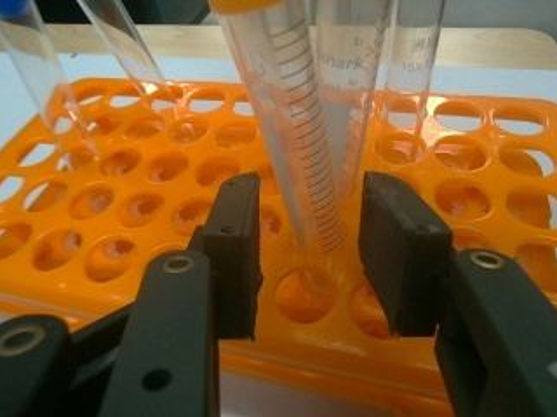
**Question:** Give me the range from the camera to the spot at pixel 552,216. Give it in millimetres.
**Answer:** 123 mm

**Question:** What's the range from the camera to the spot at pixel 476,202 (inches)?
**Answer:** 5.1 in

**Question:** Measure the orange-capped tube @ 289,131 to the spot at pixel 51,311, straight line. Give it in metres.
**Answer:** 0.116 m

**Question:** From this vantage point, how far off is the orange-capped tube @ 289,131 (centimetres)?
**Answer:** 8.0 cm

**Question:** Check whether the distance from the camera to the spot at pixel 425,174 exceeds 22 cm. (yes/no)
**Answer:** no

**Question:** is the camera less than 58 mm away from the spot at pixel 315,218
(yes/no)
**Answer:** no

